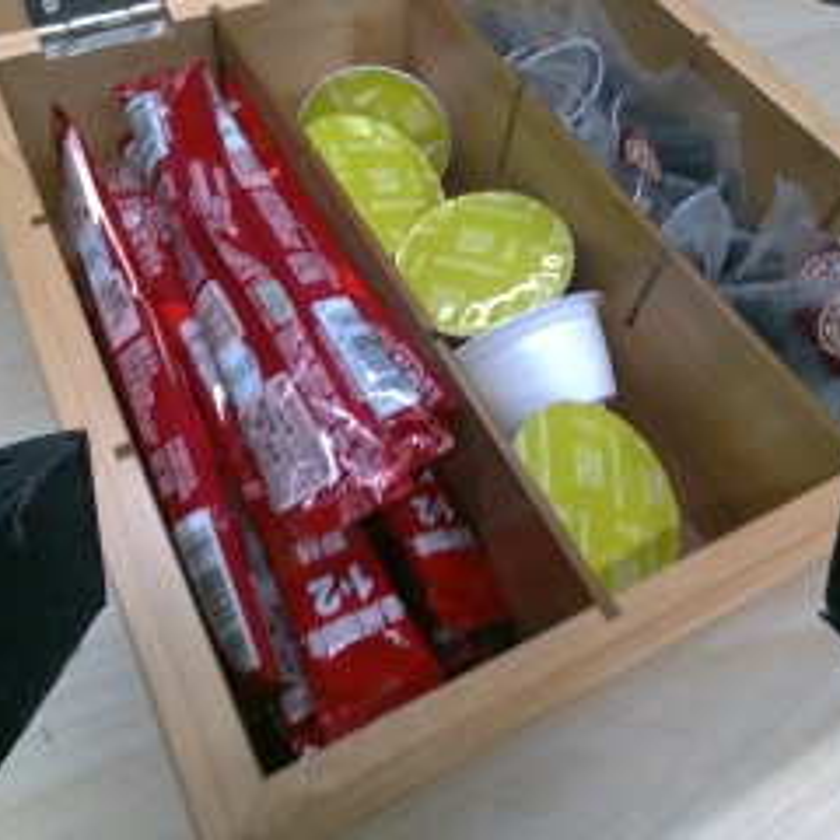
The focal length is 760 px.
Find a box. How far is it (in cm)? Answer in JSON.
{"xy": [754, 446], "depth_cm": 18.7}
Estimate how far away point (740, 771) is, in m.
0.196
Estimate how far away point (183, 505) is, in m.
0.157
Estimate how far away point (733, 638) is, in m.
0.214
